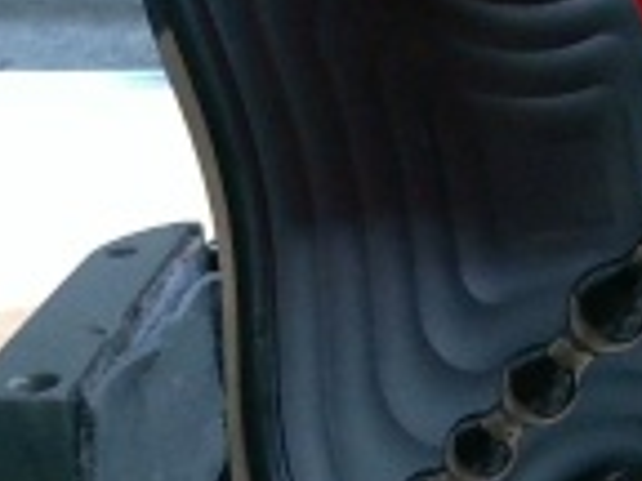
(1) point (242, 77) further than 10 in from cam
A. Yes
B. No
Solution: A
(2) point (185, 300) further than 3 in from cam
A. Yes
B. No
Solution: A
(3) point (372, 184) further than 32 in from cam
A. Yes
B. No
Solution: B
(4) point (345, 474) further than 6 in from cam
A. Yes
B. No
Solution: A
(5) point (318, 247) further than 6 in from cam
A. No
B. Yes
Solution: B
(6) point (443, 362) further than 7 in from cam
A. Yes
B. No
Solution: A
